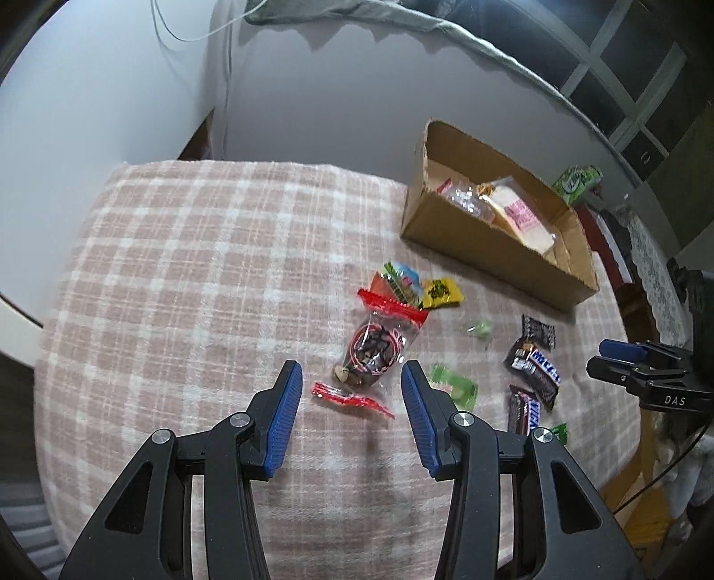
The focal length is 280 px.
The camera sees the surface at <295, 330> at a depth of 0.191m.
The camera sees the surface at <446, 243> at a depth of 0.242m.
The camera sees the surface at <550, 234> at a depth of 0.274m.
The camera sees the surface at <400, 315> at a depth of 0.196m.
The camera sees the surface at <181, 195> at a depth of 0.214m.
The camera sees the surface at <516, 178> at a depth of 0.309m.
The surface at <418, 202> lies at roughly 0.215m from the camera.
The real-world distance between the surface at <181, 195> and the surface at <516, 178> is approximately 0.412m.
